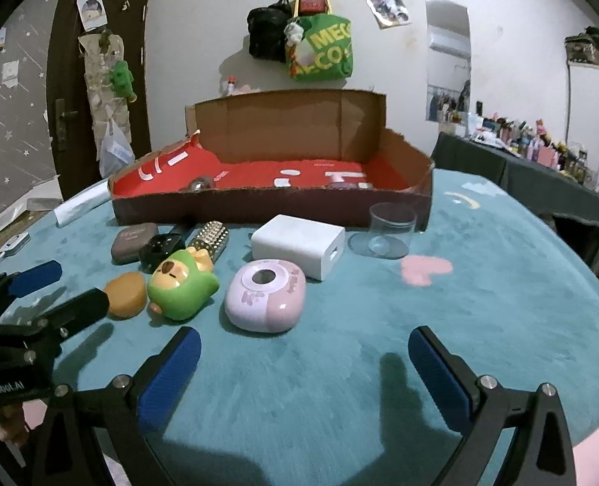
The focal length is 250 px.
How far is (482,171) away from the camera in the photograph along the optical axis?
0.82 metres

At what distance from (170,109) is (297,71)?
866 mm

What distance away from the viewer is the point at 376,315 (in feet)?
0.47

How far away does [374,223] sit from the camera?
0.19 metres

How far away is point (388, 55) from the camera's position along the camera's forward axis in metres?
1.05

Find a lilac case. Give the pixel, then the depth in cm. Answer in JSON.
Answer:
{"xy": [266, 295], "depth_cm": 12.8}

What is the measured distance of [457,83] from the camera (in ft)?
3.44

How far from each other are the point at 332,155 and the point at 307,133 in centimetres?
6.1

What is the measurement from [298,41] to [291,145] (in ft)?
3.03

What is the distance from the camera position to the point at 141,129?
1.29 meters

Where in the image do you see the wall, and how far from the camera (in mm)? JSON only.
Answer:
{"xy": [388, 56], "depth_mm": 1054}

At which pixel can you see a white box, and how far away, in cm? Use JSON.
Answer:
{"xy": [298, 244], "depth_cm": 17.2}

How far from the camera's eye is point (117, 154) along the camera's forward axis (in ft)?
3.21

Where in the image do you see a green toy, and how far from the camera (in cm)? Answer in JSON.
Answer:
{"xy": [179, 281], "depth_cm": 13.1}

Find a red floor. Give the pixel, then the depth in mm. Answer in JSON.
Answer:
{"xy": [248, 176], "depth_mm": 388}

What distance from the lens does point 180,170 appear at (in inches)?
14.71

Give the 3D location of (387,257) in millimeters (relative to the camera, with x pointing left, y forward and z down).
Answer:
(-71, 196, 11)

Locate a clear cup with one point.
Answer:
(390, 229)

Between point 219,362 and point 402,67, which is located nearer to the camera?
point 219,362

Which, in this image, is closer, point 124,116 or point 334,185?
point 334,185

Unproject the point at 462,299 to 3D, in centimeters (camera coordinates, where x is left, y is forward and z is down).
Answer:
(-11.4, 14.7, 3.8)

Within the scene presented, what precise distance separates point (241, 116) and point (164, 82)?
1.36 m
